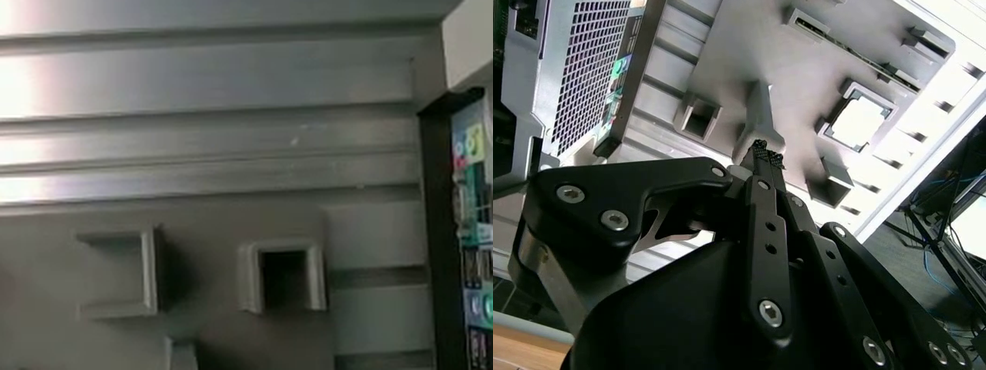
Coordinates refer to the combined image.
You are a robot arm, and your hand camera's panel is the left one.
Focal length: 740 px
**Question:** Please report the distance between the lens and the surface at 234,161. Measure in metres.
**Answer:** ~0.356 metres

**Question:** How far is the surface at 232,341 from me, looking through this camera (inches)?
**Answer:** ~13.4 inches

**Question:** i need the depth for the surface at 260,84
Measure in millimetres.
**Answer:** ~361 millimetres

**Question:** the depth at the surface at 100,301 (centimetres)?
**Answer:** ~33.7 centimetres

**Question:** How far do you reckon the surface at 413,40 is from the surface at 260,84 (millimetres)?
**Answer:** ~77 millimetres

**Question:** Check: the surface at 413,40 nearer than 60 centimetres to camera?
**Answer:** yep

